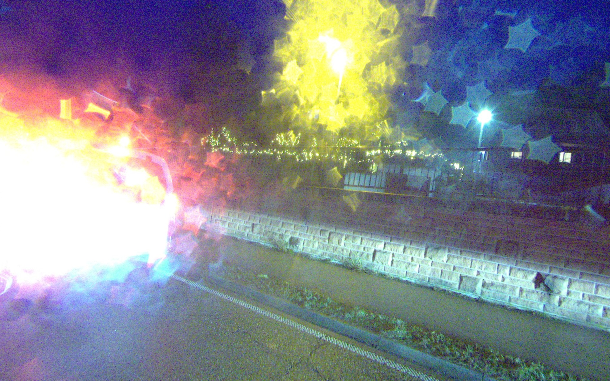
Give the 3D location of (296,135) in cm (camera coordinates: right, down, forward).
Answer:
(-68, -409, 2094)

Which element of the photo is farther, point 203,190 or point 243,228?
point 203,190

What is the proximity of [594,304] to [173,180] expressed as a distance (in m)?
6.64

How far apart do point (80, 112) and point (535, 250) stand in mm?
6912

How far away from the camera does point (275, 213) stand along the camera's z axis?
830 cm

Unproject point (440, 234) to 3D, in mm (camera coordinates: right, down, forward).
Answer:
(2639, 676, 6156)

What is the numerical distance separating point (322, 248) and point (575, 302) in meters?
4.64

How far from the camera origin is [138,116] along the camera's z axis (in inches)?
153

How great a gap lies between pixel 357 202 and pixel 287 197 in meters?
1.95

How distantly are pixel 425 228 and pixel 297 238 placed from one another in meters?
3.06

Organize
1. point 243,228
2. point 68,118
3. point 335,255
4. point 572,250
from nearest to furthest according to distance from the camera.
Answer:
point 68,118 → point 572,250 → point 335,255 → point 243,228

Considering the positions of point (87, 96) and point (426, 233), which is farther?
point (426, 233)

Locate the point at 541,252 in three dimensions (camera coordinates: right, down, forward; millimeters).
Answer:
(3965, 878, 5295)

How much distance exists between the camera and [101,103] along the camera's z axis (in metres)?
3.62

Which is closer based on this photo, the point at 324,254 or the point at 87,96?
the point at 87,96

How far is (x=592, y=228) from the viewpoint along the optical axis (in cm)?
499

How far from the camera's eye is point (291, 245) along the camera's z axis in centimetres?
794

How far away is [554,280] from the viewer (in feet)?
16.8

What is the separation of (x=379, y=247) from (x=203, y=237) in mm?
5426

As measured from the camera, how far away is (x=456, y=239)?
600 centimetres

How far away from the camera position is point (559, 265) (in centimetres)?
515

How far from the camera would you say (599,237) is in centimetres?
492

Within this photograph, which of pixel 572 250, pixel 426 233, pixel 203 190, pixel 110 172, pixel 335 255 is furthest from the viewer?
pixel 203 190
